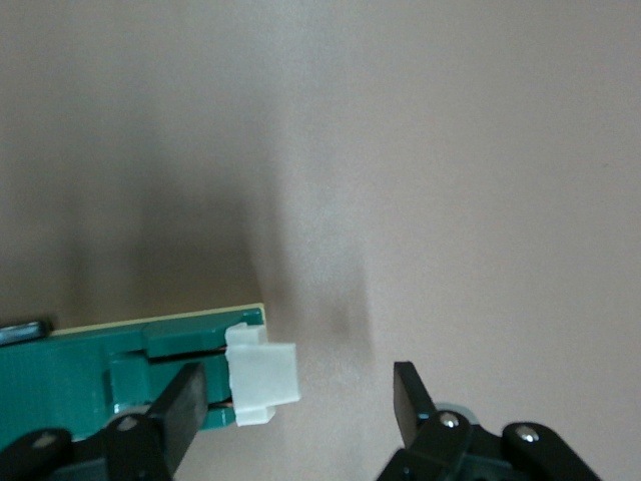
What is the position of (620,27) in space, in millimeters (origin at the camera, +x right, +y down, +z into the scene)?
(188, -136, 244)

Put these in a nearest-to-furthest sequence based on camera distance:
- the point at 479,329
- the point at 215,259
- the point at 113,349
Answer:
the point at 113,349
the point at 215,259
the point at 479,329

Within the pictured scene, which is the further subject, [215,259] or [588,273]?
[588,273]

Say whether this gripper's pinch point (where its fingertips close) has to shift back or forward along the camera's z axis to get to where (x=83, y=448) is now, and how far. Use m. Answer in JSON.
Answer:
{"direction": "back", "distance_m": 0.055}

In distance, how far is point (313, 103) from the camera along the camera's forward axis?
212 millimetres

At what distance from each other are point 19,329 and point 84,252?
0.142 feet

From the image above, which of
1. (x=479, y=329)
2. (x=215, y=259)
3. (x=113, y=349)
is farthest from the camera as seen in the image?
(x=479, y=329)

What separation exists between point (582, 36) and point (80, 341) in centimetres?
32.4

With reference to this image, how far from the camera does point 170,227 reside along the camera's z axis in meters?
0.198

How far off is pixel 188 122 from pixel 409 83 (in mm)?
124

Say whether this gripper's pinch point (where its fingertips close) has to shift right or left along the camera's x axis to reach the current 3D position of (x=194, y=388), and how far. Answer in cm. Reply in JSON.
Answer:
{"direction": "left", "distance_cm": 3.8}

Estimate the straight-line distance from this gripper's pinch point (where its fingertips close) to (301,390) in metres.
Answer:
0.049

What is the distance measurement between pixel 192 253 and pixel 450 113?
0.164 meters

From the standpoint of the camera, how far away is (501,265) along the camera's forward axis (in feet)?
0.748

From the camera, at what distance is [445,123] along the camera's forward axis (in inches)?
8.81

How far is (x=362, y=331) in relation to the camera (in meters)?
0.214

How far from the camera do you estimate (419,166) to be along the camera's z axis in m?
0.221

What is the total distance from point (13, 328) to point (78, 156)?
0.278 feet

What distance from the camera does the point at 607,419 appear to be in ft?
0.783

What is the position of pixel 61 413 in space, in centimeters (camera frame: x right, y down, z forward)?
(-11.0, 7.2, 16.2)

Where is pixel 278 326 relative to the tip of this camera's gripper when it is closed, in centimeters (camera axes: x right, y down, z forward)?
(-1.3, -1.5, 4.3)

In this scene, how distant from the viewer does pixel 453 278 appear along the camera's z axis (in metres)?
0.223

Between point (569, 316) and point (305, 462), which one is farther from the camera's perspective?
point (569, 316)

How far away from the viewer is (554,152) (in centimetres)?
23.5

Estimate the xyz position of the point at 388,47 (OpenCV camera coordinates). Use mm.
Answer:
(37, -111, 219)

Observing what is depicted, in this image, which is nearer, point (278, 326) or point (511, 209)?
point (278, 326)

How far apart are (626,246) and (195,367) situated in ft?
0.860
